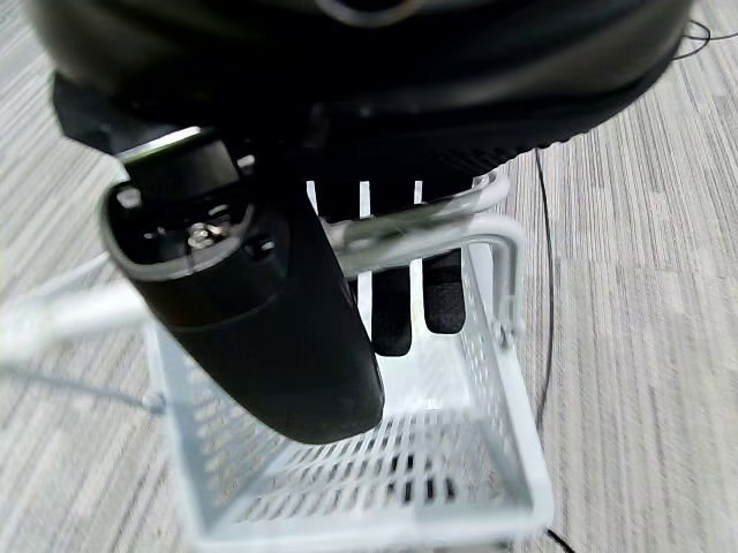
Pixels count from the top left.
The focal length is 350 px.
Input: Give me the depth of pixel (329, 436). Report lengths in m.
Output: Approximately 0.087 meters.
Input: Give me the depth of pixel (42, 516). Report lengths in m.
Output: Approximately 0.619 meters.
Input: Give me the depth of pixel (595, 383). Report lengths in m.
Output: Approximately 0.592 meters.
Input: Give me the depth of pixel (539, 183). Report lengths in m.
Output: Approximately 0.804 meters.
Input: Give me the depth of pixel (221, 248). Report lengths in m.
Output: Approximately 0.056 meters.
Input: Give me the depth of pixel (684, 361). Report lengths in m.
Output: Approximately 0.588 meters.
